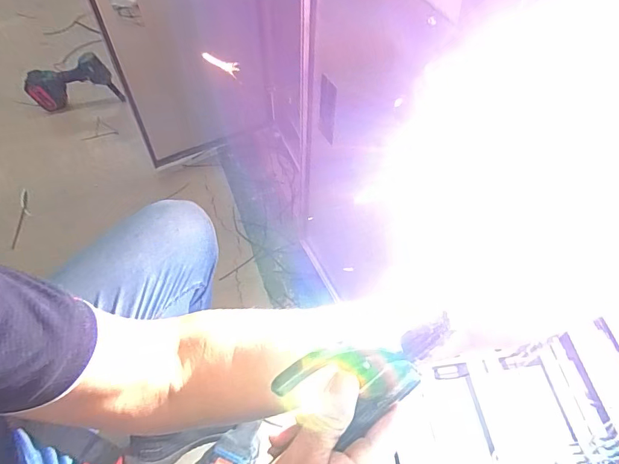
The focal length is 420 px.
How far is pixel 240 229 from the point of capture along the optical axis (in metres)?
1.24

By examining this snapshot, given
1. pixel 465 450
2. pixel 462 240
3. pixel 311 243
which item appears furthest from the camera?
pixel 311 243

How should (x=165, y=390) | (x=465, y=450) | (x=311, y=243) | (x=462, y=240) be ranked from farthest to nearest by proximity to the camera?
1. (x=311, y=243)
2. (x=462, y=240)
3. (x=465, y=450)
4. (x=165, y=390)

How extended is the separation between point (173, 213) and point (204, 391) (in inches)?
11.43

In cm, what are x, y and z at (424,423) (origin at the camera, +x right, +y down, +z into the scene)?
(26.2, 43.7, 92.8)

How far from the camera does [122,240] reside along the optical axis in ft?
1.80

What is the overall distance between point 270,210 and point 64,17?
1.36 metres

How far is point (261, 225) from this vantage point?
125.3 centimetres

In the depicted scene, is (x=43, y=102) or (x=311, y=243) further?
(x=43, y=102)

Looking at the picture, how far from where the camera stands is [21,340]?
0.25 m

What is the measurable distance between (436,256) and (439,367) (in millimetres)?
288

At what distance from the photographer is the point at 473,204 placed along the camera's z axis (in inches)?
38.12

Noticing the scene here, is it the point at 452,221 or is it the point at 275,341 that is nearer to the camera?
the point at 275,341

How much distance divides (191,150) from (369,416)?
1258mm

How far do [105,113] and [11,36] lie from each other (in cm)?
75.7

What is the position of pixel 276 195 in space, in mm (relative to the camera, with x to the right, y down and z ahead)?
(-101, -115, 1317)

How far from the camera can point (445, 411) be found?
922 millimetres

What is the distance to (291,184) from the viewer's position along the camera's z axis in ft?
4.35

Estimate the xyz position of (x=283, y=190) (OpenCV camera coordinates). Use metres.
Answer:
(-0.079, -0.131, 1.323)

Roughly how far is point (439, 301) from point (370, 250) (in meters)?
0.23

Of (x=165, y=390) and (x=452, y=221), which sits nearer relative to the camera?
(x=165, y=390)

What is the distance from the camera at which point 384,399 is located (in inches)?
10.73

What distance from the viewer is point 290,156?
1.41m
